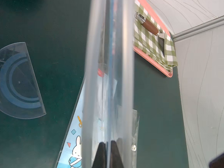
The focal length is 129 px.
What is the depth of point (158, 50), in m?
0.504
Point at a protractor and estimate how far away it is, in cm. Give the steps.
Position in the image: (15, 80)
Endpoints: (0, 49), (21, 118)
Span in the image = √((21 − 0)² + (118 − 49)²) = 72 px
Actual span ≈ 9.1 cm
Distance from the camera = focal length × actual span / span in the image = 129 × 9.1 / 72 = 16.3 cm
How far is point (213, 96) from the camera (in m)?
0.576
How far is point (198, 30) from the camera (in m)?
0.650
